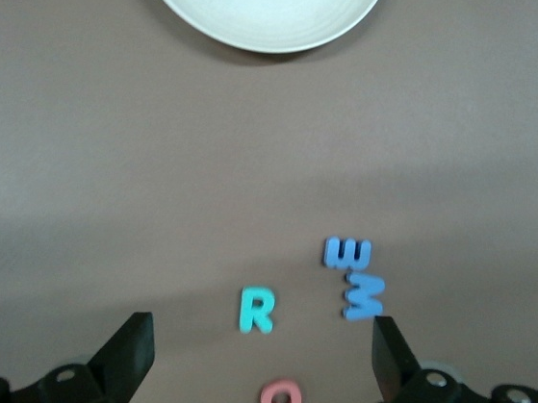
[request] What is the Euclidean distance from the gripper fingertips to the cream plate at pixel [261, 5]? Round it. Answer in a sentence.
[reply] From the end effector fingertips to the cream plate it is 24 cm.
